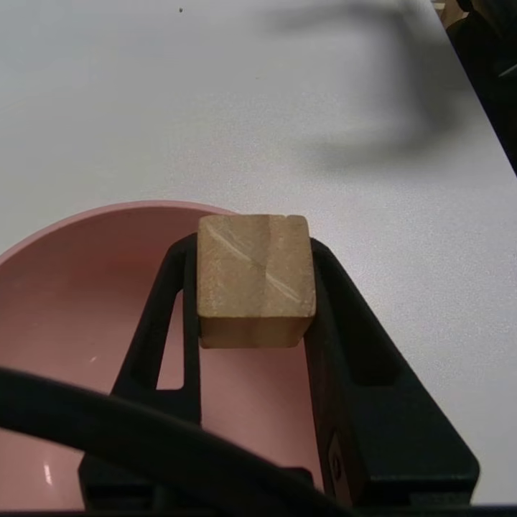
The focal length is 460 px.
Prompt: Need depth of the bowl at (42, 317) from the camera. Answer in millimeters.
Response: 179 mm.

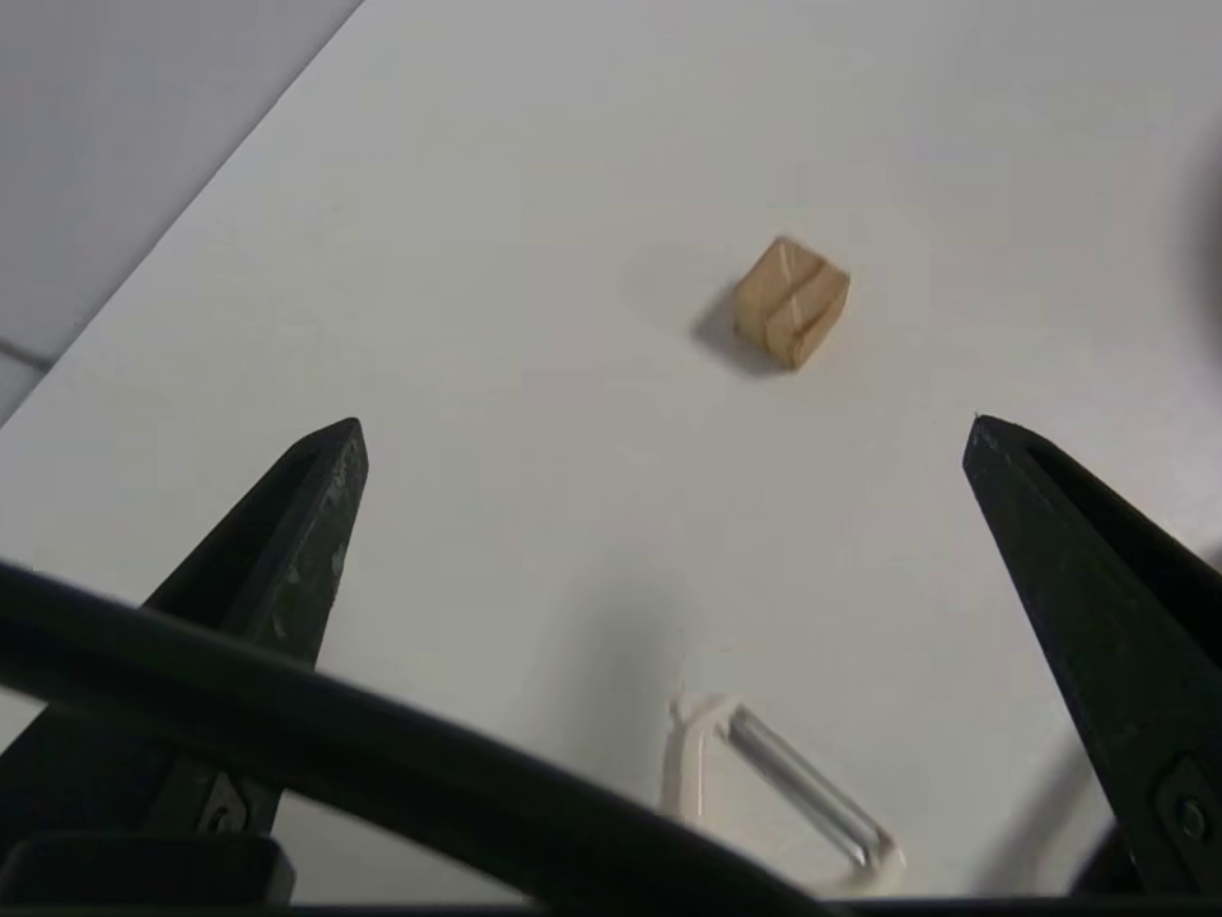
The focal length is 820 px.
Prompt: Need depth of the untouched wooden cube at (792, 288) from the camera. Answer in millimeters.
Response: 236 mm.

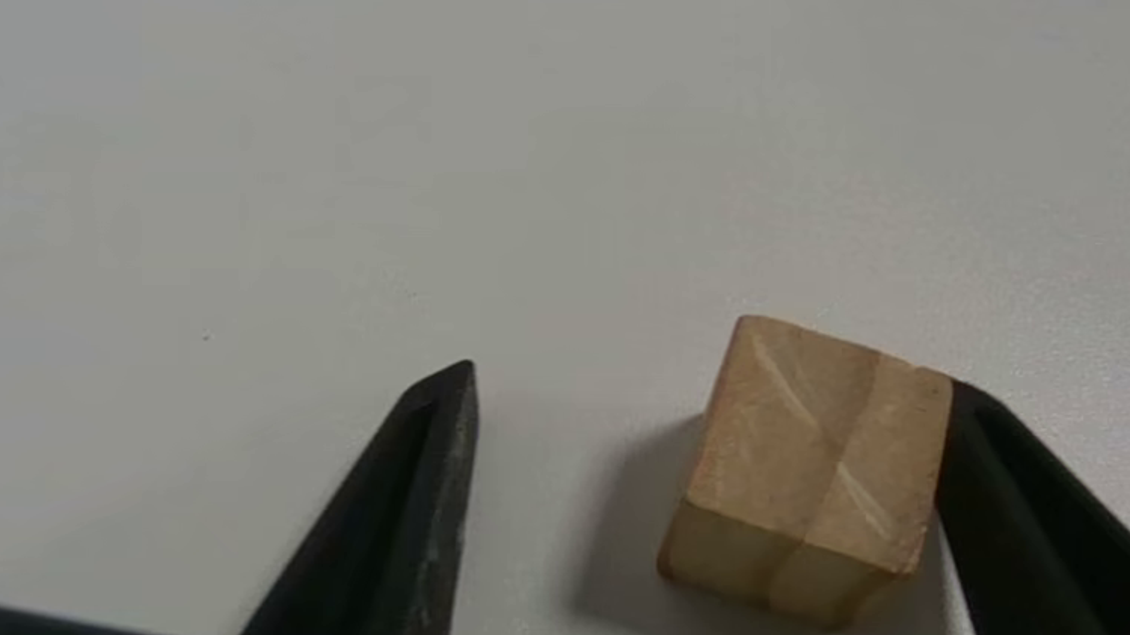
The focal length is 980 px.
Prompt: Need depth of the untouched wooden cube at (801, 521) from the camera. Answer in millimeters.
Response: 101 mm.

